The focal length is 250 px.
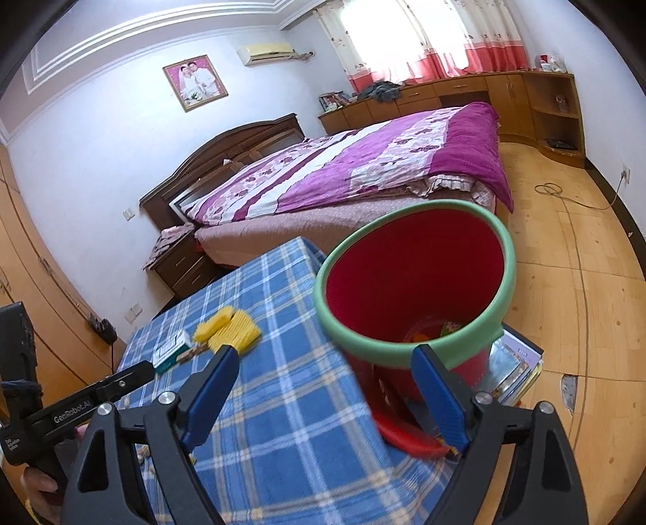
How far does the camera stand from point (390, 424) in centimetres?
25.6

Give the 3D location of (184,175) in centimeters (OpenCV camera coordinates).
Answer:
(-127.1, -96.1, 185.0)

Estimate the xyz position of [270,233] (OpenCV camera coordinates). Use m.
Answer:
(-0.238, -0.210, 1.076)

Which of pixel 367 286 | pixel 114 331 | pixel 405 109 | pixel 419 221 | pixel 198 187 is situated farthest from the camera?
pixel 405 109

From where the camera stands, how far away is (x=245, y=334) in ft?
1.036

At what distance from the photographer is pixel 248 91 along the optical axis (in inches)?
85.45

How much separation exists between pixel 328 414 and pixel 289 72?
3.827m

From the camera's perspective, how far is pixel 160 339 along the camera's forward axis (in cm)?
46.4

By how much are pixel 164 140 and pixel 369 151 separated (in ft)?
6.212

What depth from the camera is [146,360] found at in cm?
42.3

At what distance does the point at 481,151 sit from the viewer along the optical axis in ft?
1.841

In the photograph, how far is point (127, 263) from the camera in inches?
62.94

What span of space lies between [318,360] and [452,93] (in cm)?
300.6

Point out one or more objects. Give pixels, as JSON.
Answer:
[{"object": "cable", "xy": [557, 192]}]

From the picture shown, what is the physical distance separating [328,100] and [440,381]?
389.7cm

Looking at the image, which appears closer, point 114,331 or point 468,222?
point 468,222

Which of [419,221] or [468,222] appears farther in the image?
[419,221]

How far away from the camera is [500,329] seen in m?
0.185
